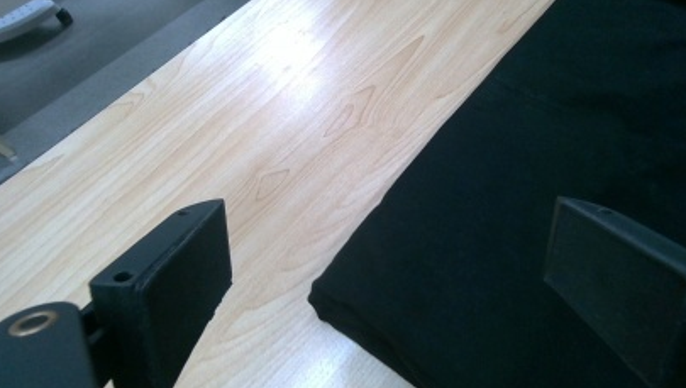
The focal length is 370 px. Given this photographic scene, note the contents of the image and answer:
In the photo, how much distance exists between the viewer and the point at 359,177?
0.829 ft

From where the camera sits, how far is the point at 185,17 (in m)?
1.425

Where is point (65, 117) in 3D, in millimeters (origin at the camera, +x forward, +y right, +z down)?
(1227, -926, -254)

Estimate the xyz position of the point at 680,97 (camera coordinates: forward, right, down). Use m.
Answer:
(0.239, 0.223, -0.064)

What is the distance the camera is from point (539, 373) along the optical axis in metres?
0.179

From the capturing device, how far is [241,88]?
1.035 feet

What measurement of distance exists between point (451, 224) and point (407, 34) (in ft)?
0.617

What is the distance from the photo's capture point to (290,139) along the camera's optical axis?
279 millimetres

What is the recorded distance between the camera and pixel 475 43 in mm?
305

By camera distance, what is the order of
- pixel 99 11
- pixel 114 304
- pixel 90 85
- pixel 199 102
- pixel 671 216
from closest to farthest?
pixel 114 304 → pixel 671 216 → pixel 199 102 → pixel 90 85 → pixel 99 11

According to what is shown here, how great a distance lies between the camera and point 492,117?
0.257 metres

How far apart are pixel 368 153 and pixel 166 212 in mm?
148

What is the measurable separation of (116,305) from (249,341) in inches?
6.31

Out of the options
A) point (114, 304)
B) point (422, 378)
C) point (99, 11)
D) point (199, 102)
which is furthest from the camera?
point (99, 11)

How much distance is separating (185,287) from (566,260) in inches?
3.36

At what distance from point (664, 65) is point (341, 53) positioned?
0.240 metres

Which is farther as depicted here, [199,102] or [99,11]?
[99,11]

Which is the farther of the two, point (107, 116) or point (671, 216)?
point (107, 116)

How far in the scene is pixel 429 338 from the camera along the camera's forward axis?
0.192 meters

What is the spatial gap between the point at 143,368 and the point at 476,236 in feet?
0.625

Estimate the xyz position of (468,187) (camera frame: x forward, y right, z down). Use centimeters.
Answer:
(23.3, 8.0, -0.4)

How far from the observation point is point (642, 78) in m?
0.251

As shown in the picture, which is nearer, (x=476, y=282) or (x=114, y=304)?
(x=114, y=304)
